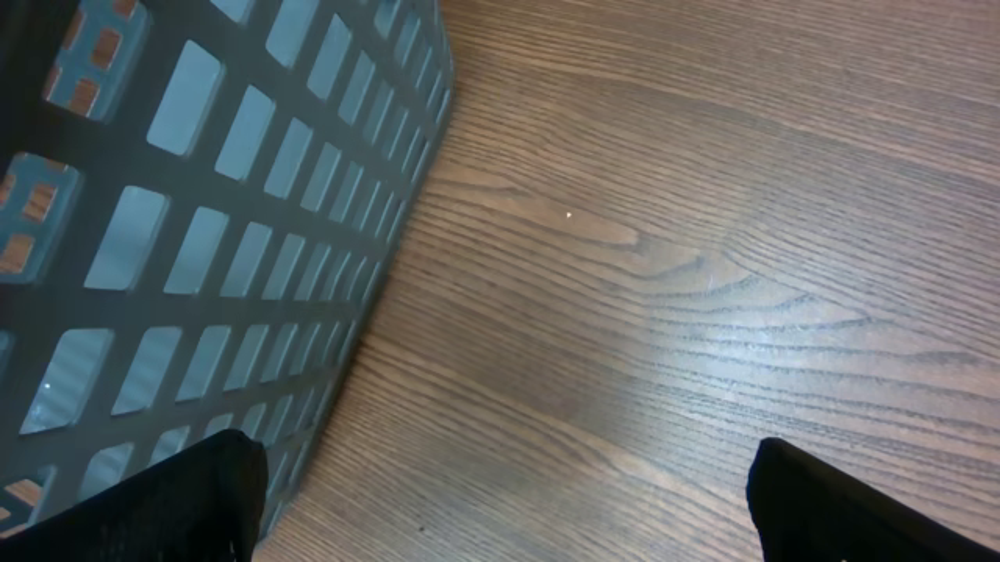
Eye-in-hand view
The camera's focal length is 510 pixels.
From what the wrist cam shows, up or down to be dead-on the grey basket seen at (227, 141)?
up
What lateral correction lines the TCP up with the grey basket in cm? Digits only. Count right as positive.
-7.6
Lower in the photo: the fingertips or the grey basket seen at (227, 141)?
the fingertips
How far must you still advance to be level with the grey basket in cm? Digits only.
7.3
